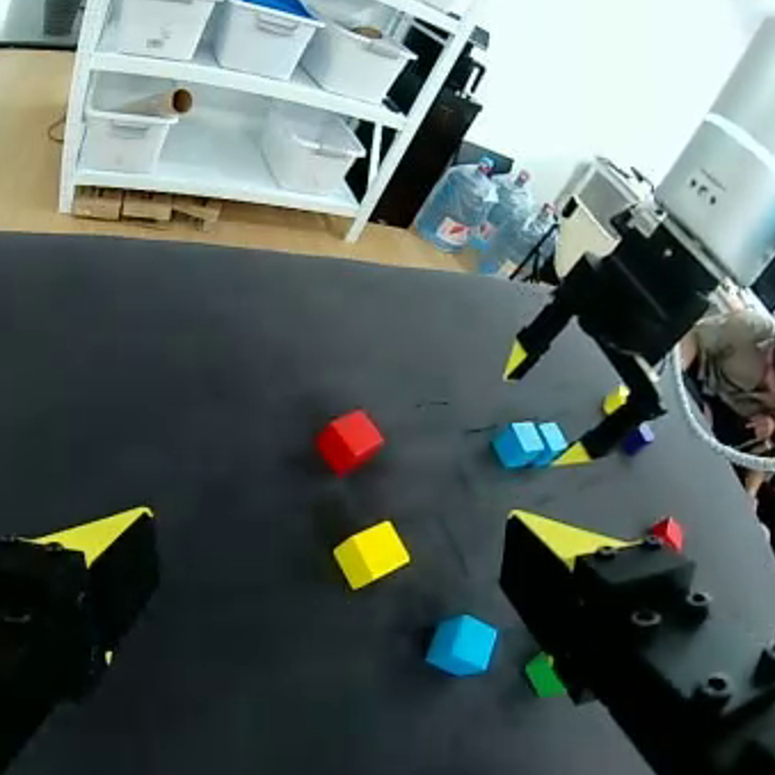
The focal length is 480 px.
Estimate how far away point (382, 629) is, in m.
0.26
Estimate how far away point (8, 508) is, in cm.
22.0
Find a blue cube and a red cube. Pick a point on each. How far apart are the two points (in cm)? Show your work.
Blue cube: at (460, 650), depth ≈ 24.0 cm
Red cube: at (348, 440), depth ≈ 31.8 cm
Gap in the image plane ≈ 13.8 cm
Depth gap = 31.8 - 24.0 = 7.8 cm
Distance = √(gap in the image plane² + depth gap²) = √(13.8² + 7.8²) = 15.9 cm
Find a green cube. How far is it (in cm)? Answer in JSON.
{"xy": [542, 675], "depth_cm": 25.6}
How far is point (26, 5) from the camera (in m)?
1.99
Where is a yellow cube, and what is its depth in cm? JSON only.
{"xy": [369, 554], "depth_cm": 26.6}
